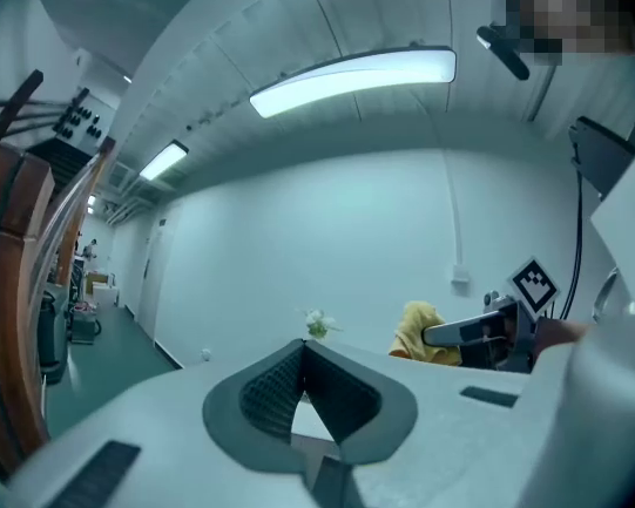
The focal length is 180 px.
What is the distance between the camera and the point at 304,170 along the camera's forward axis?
4.564ft

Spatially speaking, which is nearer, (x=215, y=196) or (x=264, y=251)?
(x=264, y=251)

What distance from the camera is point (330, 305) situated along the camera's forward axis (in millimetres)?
1067

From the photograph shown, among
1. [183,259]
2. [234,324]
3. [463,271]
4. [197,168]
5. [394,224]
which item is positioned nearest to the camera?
[463,271]

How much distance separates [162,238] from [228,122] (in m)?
2.056

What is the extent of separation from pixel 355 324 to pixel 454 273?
63.2 centimetres

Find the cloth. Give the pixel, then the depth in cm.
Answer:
(416, 331), 20.3 cm

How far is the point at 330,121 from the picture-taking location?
1.411m

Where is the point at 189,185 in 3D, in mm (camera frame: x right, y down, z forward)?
(-1929, -1058, 2187)

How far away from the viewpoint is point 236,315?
130.2 cm

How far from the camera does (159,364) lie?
135.5 cm

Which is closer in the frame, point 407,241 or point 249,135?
point 407,241

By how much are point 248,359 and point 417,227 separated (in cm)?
113.4

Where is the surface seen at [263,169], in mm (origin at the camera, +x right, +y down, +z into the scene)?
(-520, -841, 1591)

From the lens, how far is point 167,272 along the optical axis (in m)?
1.881

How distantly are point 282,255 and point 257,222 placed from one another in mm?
418

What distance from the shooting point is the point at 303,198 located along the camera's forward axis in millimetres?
1327

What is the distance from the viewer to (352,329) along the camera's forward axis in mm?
987
